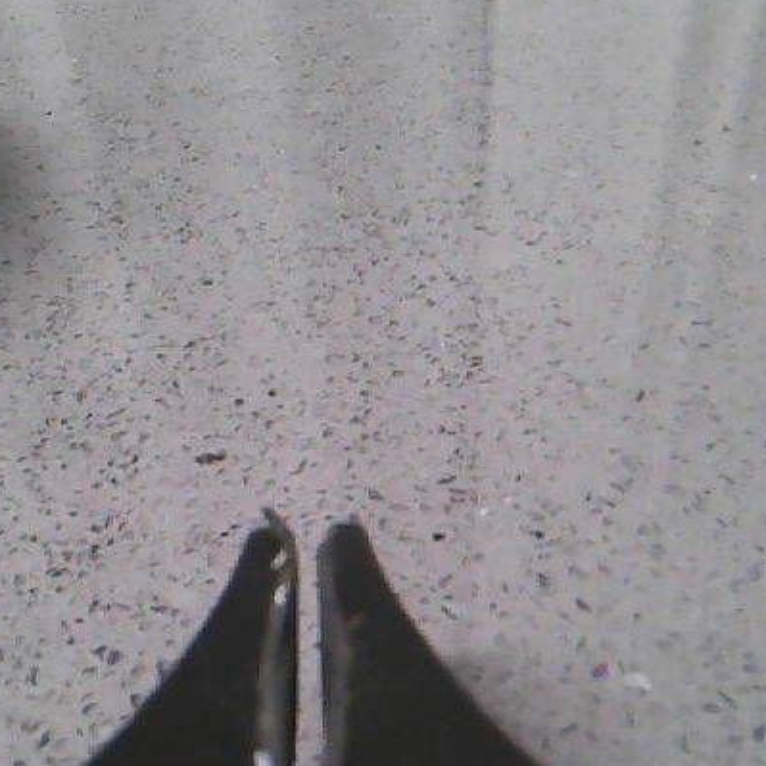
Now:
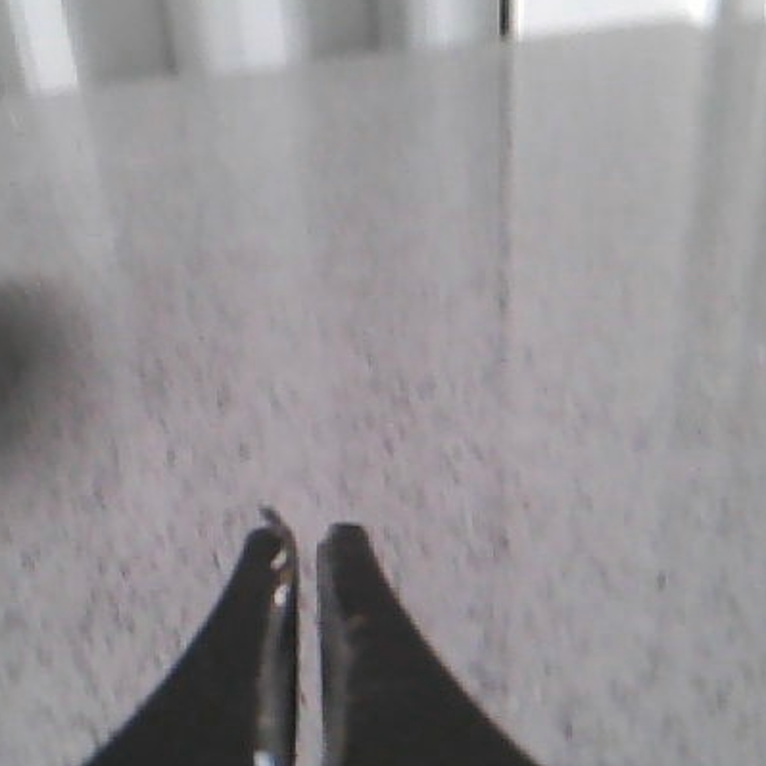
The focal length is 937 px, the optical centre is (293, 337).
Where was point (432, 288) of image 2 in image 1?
[410, 120]
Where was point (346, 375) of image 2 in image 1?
[318, 206]
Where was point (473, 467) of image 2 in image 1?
[450, 294]
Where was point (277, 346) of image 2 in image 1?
[244, 179]
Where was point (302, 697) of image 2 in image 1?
moved
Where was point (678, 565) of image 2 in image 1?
[662, 384]
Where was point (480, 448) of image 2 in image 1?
[458, 275]
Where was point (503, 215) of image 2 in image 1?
[487, 47]
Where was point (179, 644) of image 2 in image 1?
[139, 468]
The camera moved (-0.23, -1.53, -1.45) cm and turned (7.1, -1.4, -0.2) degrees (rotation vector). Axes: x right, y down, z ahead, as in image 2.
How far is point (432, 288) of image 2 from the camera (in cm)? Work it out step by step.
Match in image 1: (410, 120)
Lens distortion: small
Without the rotation = (410, 120) rotated by (-7.1, 1.4, 0.2) degrees = (431, 239)
Parallax in y = 239 − 288 = -49 px
Pixels from centre = 239 − 337 = -98 px
Depth = (focal length × move down − pixels from centre × move ahead) ÷ parallax = (937 × (-1.53) − (-98) × (-1.45)) ÷ (-49) = (-1433.61 − 142.1) ÷ (-49) = -1575.71 ÷ (-49) = 32.2 cm
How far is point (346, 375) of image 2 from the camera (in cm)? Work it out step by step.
Match in image 1: (318, 206)
Lens distortion: small
Without the rotation = (318, 206) rotated by (-7.1, 1.4, 0.2) degrees = (341, 323)
Parallax in y = 323 − 375 = -52 px
Pixels from centre = 323 − 337 = -14 px
Depth = (focal length × move down − pixels from centre × move ahead) ÷ parallax = (937 × (-1.53) − (-14) × (-1.45)) ÷ (-52) = (-1433.61 − 20.3) ÷ (-52) = -1453.91 ÷ (-52) = 28.0 cm
